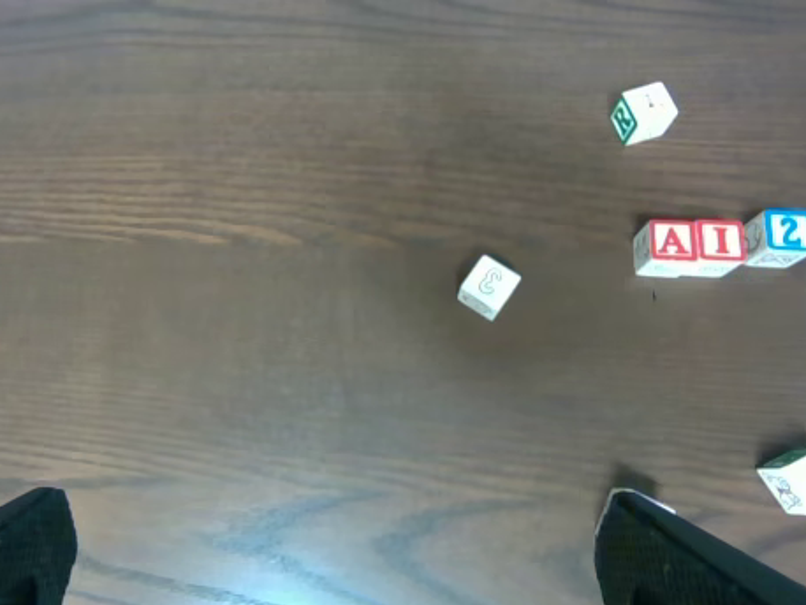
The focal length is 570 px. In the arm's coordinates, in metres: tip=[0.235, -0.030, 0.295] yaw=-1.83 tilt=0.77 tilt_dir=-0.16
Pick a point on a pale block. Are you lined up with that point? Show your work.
Pale block: at (491, 282)
Spot straight below the gripper: (368, 503)
Offset right in the image ≈ 0.086 m
Offset up in the image ≈ 0.144 m
Image right, in the arm's axes = (cos(yaw), sin(yaw)) = (cos(-1.83), sin(-1.83)) = (-0.256, -0.967)
Image up, in the arm's axes = (-sin(yaw), cos(yaw)) = (0.967, -0.256)
Move = offset right × image right + offset up × image up = 0.086 × (-0.256, -0.967) + 0.144 × (0.967, -0.256) = (0.117, -0.120) m
New position = tip + move = (0.235, -0.030) + (0.117, -0.120) = (0.352, -0.150) m
Distance to move = √(0.117² + (-0.120)²) = 0.168 m
Lined up (within 0.02 m)? 0.168 ≥ 0.02, so no
